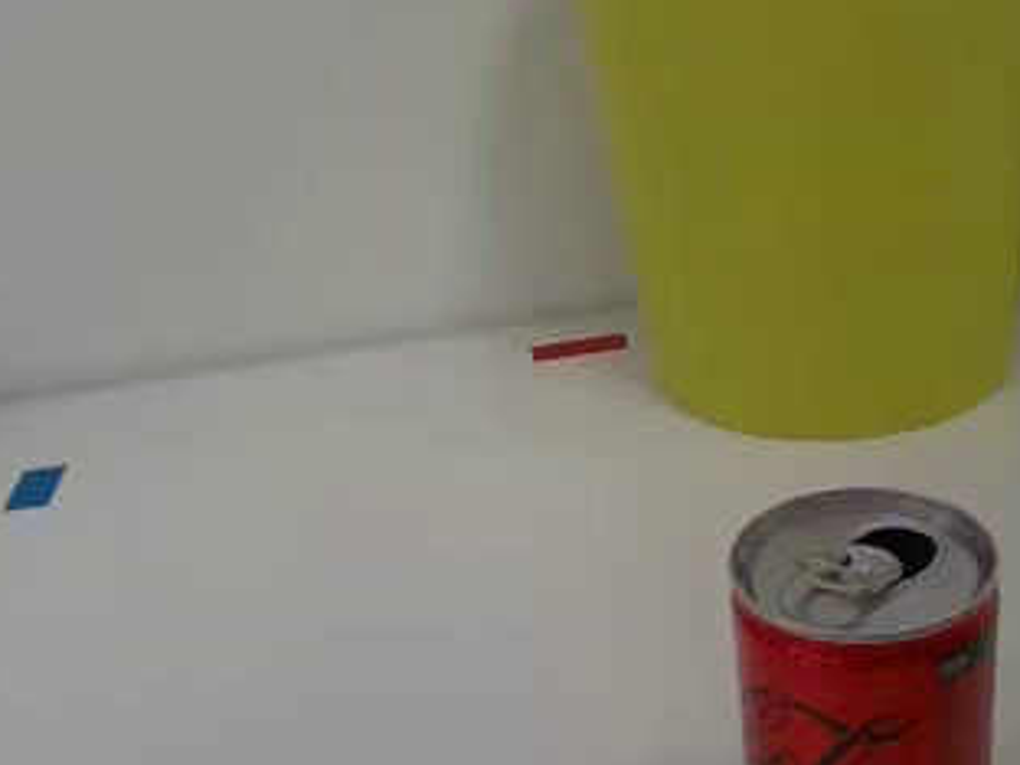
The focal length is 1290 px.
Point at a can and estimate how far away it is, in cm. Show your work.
Location: (861, 740)
Edge pixels: (743, 745), (992, 745)
Size in the image = 992 - 743 = 249 px
Physical size ≈ 5.0 cm
Depth = focal length × physical size / size in the image = 1290 × 5.0 / 249 = 25.9 cm
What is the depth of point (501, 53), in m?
0.589
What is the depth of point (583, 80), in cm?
59.9
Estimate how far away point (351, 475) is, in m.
0.529
